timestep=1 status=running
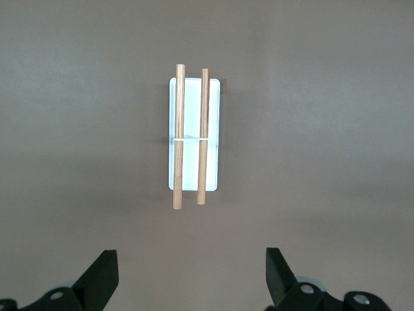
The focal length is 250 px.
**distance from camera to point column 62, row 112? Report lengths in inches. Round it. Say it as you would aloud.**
Twenty-one inches.

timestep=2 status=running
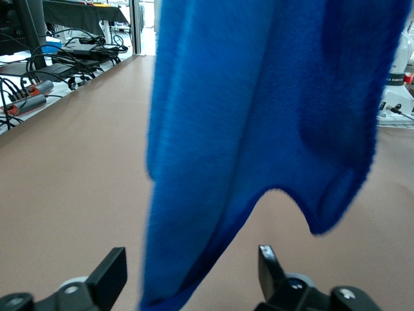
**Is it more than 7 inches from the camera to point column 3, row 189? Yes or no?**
Yes.

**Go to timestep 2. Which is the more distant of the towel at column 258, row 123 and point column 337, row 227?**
Point column 337, row 227.

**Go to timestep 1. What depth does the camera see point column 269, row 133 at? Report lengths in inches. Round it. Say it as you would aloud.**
Twenty-one inches.

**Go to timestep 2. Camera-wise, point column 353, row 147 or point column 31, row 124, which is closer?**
Point column 353, row 147.

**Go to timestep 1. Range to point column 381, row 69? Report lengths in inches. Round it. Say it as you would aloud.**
Twenty-one inches.

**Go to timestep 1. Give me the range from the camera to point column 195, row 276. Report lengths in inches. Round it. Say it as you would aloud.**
Twenty-three inches.

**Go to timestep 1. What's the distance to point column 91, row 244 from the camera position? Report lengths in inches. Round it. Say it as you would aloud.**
Twenty-two inches.

